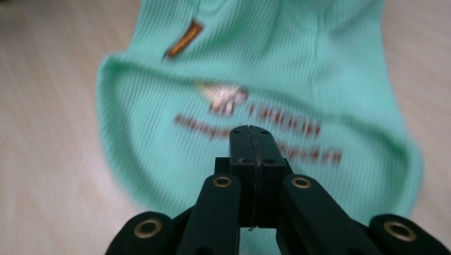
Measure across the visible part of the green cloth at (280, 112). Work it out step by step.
Actual size ~ 18.6 cm
Endpoints: (98, 112), (399, 112)
Size in the image = 399 - 98 = 301 px
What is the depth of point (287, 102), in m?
0.14
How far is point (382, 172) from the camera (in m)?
0.12
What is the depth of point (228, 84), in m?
0.15
